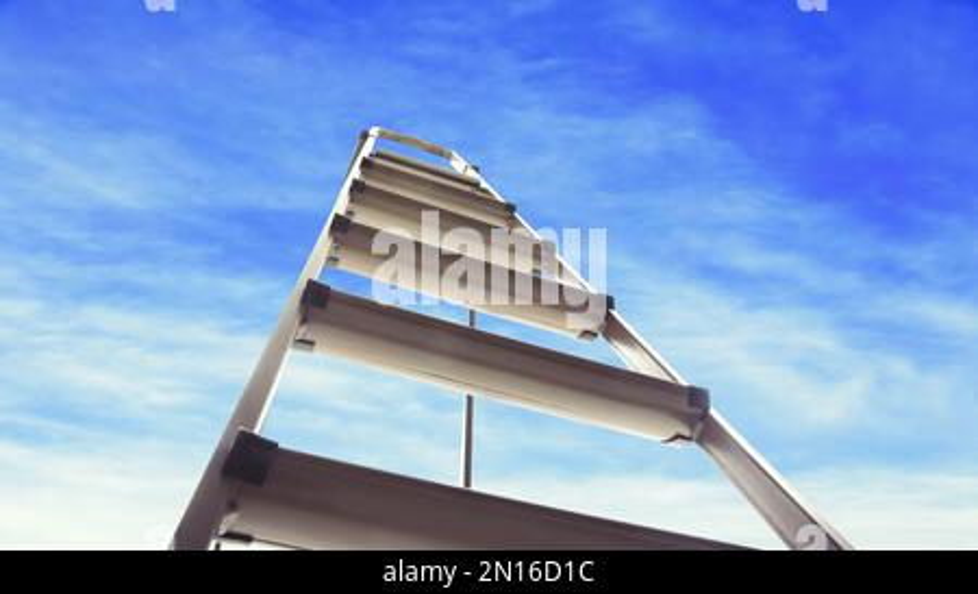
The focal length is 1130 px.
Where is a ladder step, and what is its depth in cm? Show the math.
Location: (400, 510)
Opposite edges: (235, 488), (731, 545)
Apparent size = sqrt((731 - 235)^2 + (545 - 488)^2) = 499 px
Real size ≈ 32.8 cm
Depth = focal length * real size / apparent size = 1130 * 32.8 / 499 = 74.3 cm
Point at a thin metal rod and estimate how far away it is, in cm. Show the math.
Location: (468, 427)
Opposite edges: (466, 488), (472, 310)
Apparent size = sqrt((472 - 466)^2 + (488 - 310)^2) = 178 px
Real size ≈ 18.8 cm
Depth = focal length * real size / apparent size = 1130 * 18.8 / 178 = 119.3 cm
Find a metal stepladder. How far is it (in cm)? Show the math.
Location: (472, 368)
Opposite edges: (264, 355), (844, 545)
Apparent size = sqrt((844 - 264)^2 + (545 - 355)^2) = 610 px
Real size ≈ 51.2 cm
Depth = focal length * real size / apparent size = 1130 * 51.2 / 610 = 94.8 cm
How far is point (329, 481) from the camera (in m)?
0.742
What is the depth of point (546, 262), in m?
1.450
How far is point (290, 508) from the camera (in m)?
0.736
